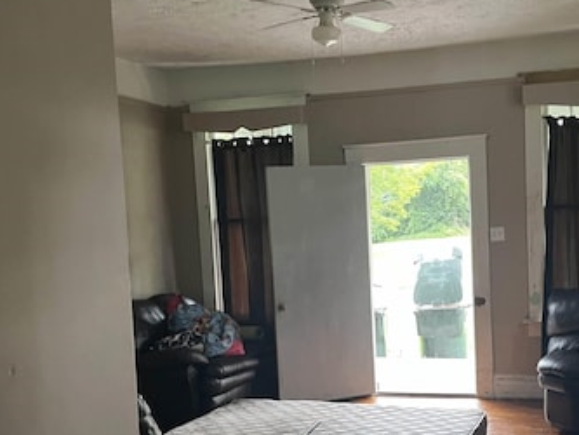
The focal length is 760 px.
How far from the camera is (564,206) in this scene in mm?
5304

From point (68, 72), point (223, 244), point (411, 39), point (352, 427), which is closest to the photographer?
point (68, 72)

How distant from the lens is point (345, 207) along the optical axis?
5768 mm

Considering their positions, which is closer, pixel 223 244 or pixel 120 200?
pixel 120 200

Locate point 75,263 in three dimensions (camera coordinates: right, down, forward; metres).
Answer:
(-0.57, 0.13, 2.08)

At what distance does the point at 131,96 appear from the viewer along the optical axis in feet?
19.2

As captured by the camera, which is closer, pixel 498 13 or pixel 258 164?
pixel 498 13

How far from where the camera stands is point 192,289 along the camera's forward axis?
247 inches

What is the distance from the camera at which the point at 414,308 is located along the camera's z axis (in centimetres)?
590

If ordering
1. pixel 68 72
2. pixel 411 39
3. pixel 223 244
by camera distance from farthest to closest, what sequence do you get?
pixel 223 244 → pixel 411 39 → pixel 68 72

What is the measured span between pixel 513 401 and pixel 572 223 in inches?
53.1

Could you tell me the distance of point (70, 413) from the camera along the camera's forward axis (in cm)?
203

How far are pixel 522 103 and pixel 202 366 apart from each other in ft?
9.44

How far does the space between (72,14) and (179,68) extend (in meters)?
4.14

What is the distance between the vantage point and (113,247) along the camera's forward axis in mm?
2230

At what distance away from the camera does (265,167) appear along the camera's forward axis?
19.7ft

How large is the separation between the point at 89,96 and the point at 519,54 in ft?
13.0

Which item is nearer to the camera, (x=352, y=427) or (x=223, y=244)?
(x=352, y=427)

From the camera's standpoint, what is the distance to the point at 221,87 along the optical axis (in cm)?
616

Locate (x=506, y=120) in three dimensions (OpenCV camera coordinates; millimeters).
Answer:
(1561, -690, 5452)

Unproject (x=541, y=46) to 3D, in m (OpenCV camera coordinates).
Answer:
(1.77, -1.19, 5.34)

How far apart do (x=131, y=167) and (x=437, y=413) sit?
287 cm

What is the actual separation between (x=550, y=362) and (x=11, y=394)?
3558mm
